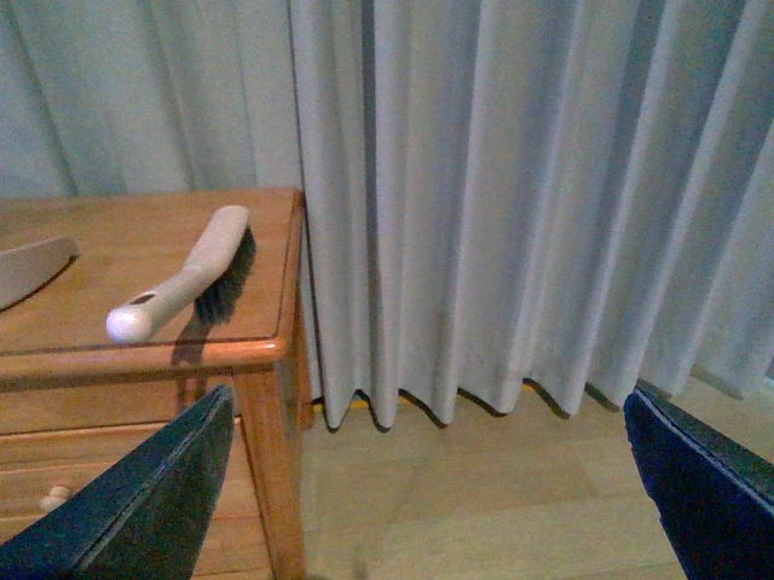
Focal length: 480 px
When the wooden nightstand @ (85, 398) is spotted before the brush @ (211, 278) during a straight side-to-side glance across the photo, toward which side, left or right, is the glance moving? right
Were the wooden nightstand @ (85, 398) dragged directly toward the gripper, would it drift right or left in this view? right
To centre the brush @ (211, 278) in the frame, would a left or right pan of the camera help? left
